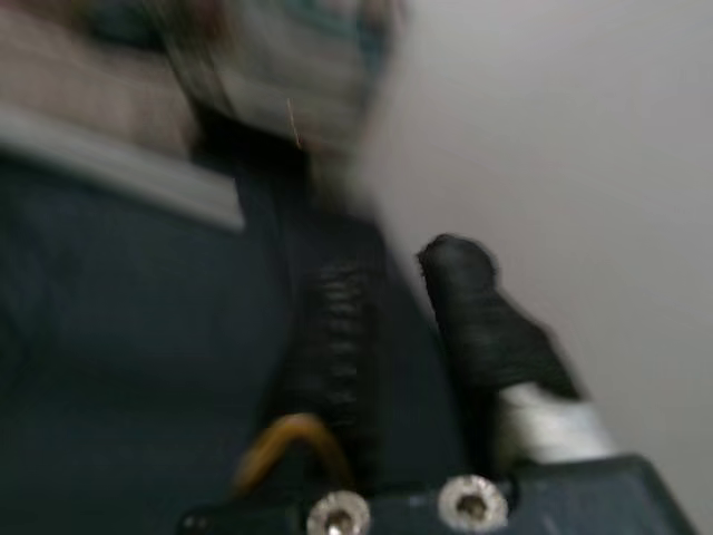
Checking: how far is point (290, 450) from my camera right now? I need it in centimeters. Reply in plain English.
Close to 7.3 cm.

Checking: how far is point (393, 28) from my camera right now? I need it in centimeters. Reply in plain English.
Close to 78.2 cm.

Checking: how far is point (65, 349) from my camera right now? I need it in centimeters. Reply in plain English.
Close to 31.9 cm.

Checking: how far is point (192, 288) from my camera right now? I need it in centimeters. Reply in plain English.
Close to 41.5 cm.

